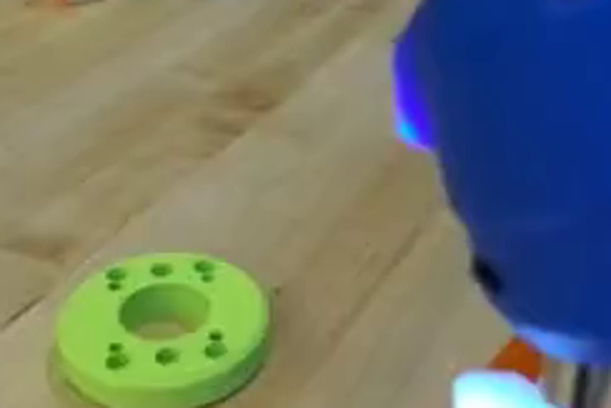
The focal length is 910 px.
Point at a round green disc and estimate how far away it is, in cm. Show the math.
Position in the image: (161, 331)
Endpoints: (56, 332), (266, 332)
Size in the image = 266 - 56 = 210 px
Real size ~ 8.5 cm
Depth = focal length * real size / size in the image = 910 * 8.5 / 210 = 36.8 cm
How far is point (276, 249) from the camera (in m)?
0.463
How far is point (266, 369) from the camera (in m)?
0.395
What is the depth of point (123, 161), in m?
0.516
